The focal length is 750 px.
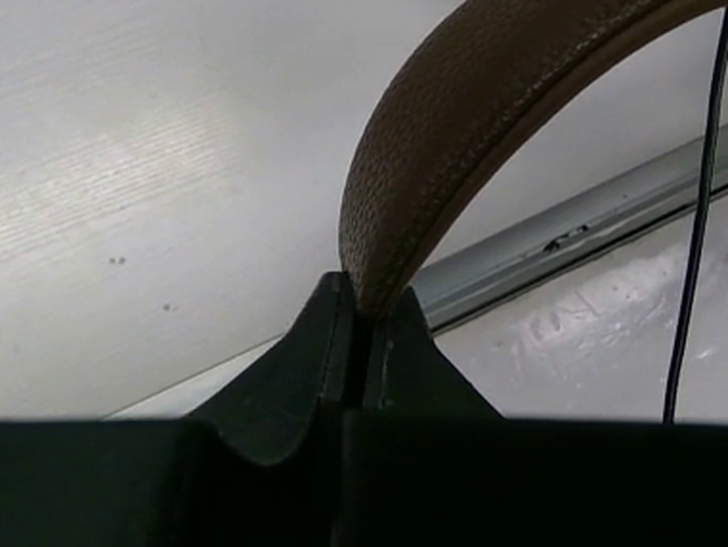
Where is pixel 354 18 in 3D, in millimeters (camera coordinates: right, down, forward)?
(-6, -161, 462)

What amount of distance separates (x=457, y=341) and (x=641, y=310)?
0.13m

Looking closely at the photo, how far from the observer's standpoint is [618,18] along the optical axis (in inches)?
4.22

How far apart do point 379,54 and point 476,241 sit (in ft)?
0.45

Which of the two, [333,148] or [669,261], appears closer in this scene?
[333,148]

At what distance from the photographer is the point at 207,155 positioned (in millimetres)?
461

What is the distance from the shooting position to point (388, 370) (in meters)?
0.10

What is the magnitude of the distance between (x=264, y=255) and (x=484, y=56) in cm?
36.6

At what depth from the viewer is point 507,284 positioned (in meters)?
0.50

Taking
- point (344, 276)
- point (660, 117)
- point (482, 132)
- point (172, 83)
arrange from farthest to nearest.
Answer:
point (660, 117), point (172, 83), point (344, 276), point (482, 132)

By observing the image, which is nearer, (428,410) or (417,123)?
(428,410)

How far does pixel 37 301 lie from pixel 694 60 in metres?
0.45

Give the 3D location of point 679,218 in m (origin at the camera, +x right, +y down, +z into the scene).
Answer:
(0.219, -0.037, 0.507)

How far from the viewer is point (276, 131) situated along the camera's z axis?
0.46 m

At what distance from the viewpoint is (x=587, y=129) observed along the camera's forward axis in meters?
0.49

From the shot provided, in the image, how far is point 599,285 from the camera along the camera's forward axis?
0.50 meters

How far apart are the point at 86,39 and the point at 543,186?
30.0 centimetres

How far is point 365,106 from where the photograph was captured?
1.545ft

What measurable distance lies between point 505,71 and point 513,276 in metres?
0.40

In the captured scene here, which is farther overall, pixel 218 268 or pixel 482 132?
pixel 218 268

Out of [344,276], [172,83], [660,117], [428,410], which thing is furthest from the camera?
[660,117]

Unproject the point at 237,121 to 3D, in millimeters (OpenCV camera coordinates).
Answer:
(-77, -94, 461)

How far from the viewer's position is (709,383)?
0.52 meters
